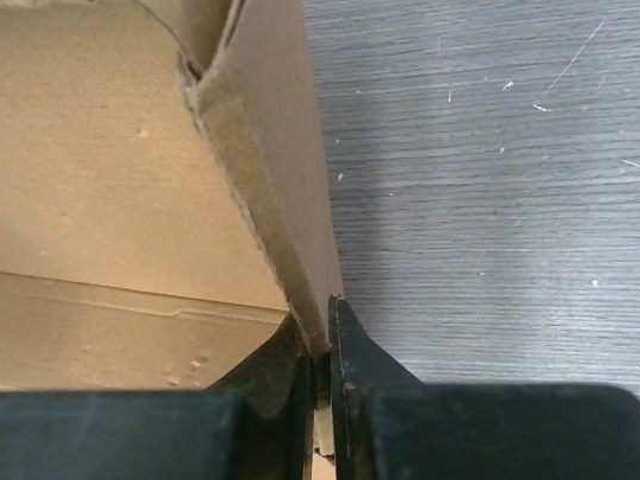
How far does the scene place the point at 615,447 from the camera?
31 mm

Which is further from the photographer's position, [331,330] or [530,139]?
[530,139]

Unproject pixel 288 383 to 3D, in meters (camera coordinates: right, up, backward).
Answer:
(-0.005, -0.025, -0.081)

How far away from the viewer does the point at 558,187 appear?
0.205 m

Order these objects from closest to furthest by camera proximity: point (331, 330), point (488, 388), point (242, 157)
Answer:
point (488, 388) < point (242, 157) < point (331, 330)

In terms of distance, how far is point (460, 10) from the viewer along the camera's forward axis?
21.4 centimetres

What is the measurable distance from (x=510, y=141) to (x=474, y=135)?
1.6 cm

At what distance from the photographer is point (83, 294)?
235 millimetres

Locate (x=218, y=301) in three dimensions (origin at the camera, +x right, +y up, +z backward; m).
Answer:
(-0.049, -0.030, -0.224)

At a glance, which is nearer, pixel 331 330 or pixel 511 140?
pixel 331 330

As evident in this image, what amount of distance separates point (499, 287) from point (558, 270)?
26mm

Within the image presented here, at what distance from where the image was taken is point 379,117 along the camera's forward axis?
8.80 inches

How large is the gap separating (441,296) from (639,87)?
124 mm

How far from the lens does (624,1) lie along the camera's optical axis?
197mm

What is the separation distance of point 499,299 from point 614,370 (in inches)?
2.26

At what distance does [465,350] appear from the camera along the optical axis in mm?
216

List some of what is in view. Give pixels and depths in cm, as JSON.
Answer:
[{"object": "box", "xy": [97, 173], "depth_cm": 16.4}]

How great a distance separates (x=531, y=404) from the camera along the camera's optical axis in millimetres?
33
